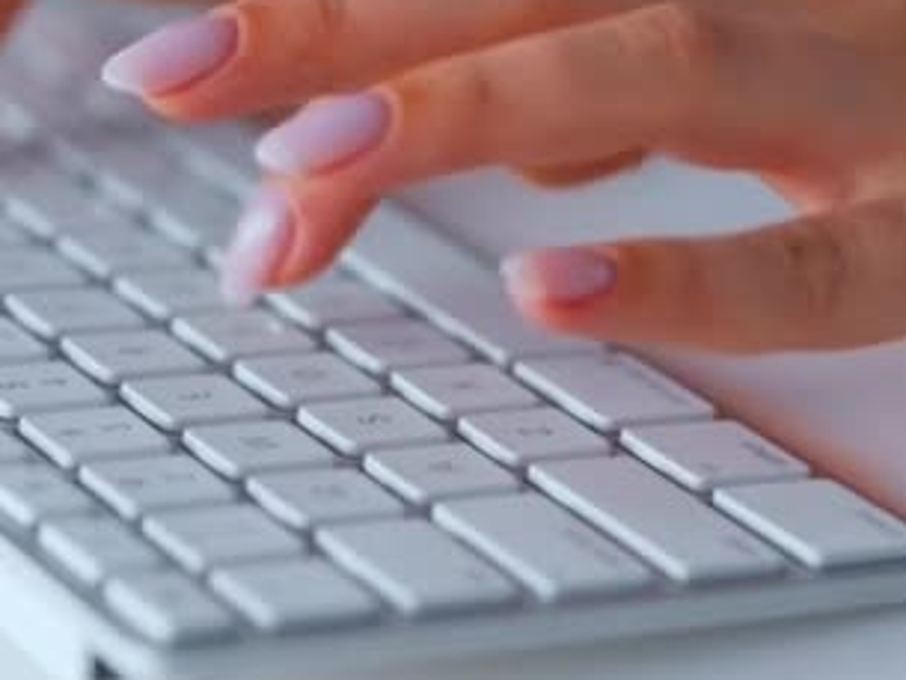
Q1. the camera and the point at (818, 259) more than 1400 millimetres apart?
A1. No

Q2. how about the keyboard key at (657, 521), is it farther than 1100 millimetres from the camera
A2. No

Q3. Compute the depth of the point at (758, 497) in camera coordinates. Answer in mm.
A3. 603 millimetres

Q4. Range to the point at (824, 161)? Answer in mm.
A4. 653 millimetres

Q5. Camera distance of the point at (678, 482)? Answer in mm.
A5. 606 millimetres

